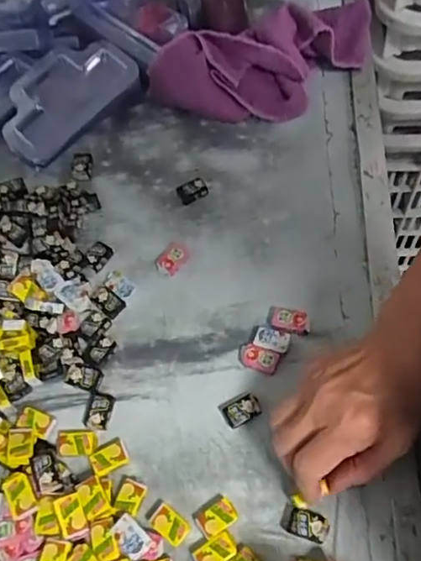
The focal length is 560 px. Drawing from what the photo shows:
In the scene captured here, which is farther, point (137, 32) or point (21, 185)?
point (137, 32)

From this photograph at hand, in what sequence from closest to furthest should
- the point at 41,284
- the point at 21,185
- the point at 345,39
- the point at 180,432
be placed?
the point at 180,432 < the point at 41,284 < the point at 21,185 < the point at 345,39

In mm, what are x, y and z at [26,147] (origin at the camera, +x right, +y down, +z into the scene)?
(-172, -124, 538)

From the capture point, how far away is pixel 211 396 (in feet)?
1.396

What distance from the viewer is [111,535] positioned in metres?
0.376

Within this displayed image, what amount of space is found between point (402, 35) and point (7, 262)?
18.93 inches

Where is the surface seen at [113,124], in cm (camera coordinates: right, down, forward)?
(-9.7, -15.7, 57.4)

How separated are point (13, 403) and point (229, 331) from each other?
0.568 feet

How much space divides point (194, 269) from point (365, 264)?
0.145 m

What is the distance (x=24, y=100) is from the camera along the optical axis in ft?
1.802

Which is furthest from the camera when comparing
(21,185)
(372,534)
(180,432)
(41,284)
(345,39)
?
(345,39)

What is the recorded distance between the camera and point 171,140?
0.560m

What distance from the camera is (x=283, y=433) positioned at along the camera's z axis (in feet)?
1.173

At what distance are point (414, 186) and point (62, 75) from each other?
554mm

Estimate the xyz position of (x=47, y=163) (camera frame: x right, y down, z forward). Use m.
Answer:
(-0.153, -0.111, 0.541)

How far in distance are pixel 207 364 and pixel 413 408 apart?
0.162m

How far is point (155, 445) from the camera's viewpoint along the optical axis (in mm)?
413

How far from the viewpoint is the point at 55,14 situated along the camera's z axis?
601 millimetres

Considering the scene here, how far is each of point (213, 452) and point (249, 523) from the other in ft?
0.180

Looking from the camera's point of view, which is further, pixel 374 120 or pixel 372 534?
pixel 374 120

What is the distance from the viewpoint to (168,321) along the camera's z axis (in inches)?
18.03

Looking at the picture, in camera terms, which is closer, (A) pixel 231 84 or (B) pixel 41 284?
(B) pixel 41 284

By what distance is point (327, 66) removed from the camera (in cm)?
58.5
